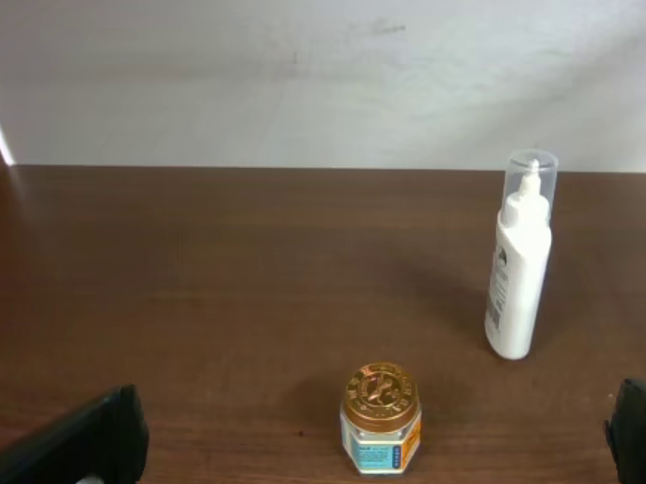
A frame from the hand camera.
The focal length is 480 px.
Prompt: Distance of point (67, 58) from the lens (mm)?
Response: 642 mm.

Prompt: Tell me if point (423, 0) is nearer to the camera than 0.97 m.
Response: Yep.

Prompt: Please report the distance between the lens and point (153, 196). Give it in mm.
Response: Roughly 607 mm from the viewpoint.

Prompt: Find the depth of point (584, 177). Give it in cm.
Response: Somewhere near 57.6 cm.

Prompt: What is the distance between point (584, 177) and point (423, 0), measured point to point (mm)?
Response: I get 294 mm.

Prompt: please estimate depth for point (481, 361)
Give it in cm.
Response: Its depth is about 33.0 cm.

